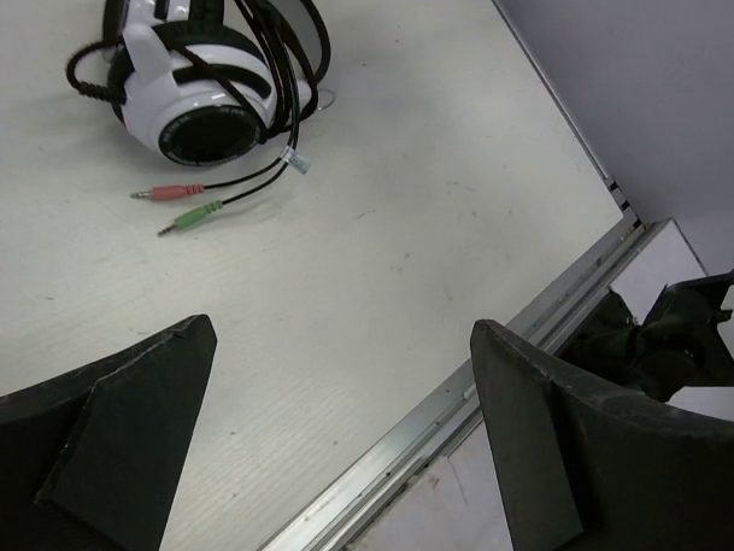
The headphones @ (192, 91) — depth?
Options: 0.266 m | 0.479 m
0.266 m

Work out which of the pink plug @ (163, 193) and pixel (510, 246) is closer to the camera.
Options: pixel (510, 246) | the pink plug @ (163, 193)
the pink plug @ (163, 193)

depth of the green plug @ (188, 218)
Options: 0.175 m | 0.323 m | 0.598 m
0.323 m

